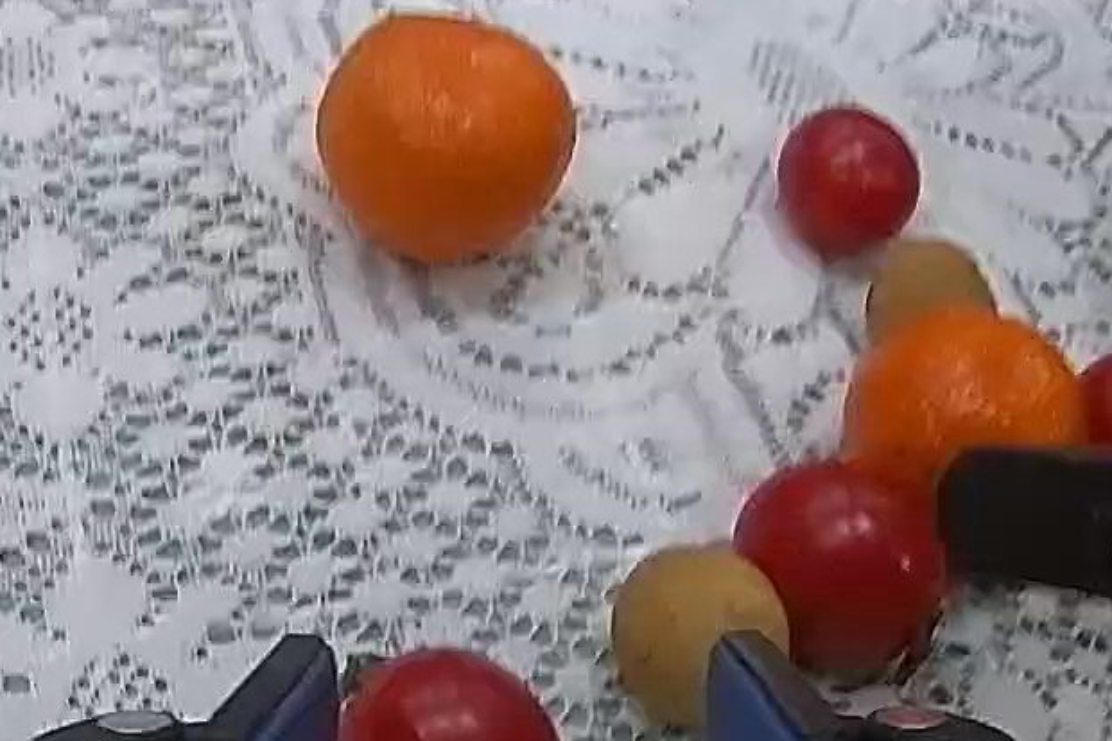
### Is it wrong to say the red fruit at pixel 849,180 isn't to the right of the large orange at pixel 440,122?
yes

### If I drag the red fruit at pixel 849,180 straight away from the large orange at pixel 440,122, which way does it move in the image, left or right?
right

